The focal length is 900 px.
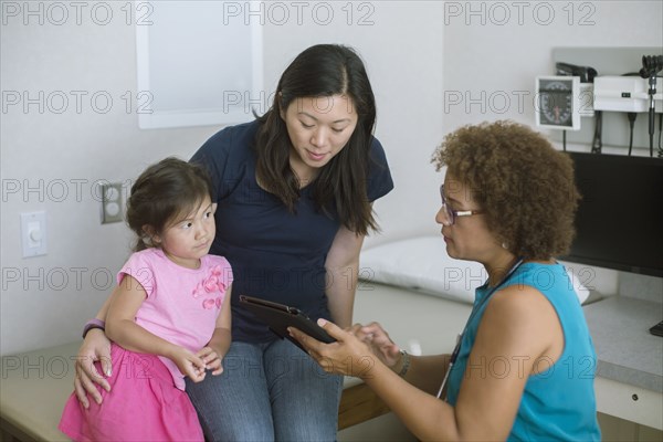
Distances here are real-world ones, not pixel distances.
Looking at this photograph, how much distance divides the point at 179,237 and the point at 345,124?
0.41 m

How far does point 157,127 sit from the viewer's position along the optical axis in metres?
2.43

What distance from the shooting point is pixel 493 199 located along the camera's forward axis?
59.7 inches

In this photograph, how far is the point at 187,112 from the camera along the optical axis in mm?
2484

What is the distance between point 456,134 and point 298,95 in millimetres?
375

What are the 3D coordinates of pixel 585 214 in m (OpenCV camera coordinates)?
(0.72, -0.02, 2.55)

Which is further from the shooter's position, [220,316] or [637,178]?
[637,178]

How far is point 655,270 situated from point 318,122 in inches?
44.8

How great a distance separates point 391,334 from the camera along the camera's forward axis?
7.86 ft

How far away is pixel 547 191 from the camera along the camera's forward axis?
1499 mm

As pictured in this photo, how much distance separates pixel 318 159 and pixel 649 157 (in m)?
1.02

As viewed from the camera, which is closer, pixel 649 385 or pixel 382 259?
pixel 649 385

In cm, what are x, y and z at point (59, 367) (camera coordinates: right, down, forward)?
(-66, 36, 219)

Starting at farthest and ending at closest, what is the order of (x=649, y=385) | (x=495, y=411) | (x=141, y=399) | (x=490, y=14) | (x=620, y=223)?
(x=490, y=14) > (x=620, y=223) > (x=649, y=385) > (x=141, y=399) > (x=495, y=411)

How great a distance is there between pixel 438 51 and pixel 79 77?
1327mm

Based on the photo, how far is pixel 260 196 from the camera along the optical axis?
1.97m

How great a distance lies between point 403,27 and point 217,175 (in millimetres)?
1289

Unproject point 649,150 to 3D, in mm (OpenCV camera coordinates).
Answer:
(894, -197, 2529)

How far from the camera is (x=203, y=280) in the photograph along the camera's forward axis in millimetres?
1863

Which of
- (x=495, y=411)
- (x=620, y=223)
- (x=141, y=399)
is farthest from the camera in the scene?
(x=620, y=223)

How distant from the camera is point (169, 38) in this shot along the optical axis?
2412 mm

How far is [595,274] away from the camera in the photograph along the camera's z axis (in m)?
2.74
